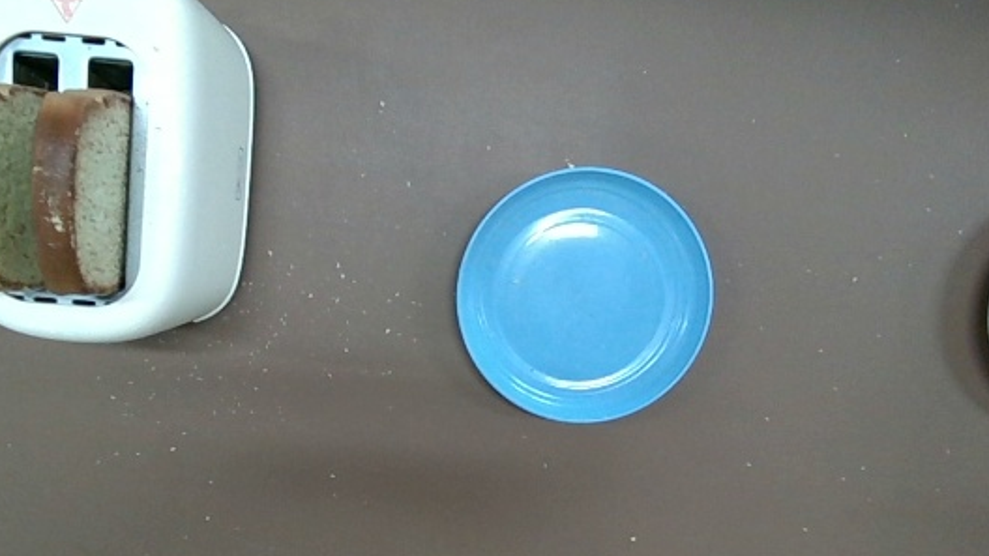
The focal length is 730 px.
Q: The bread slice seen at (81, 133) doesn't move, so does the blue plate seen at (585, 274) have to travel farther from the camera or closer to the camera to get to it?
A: closer
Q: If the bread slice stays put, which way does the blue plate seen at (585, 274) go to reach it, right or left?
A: left
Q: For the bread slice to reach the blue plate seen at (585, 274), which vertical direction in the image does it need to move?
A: down
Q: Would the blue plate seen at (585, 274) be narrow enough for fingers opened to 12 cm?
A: nope
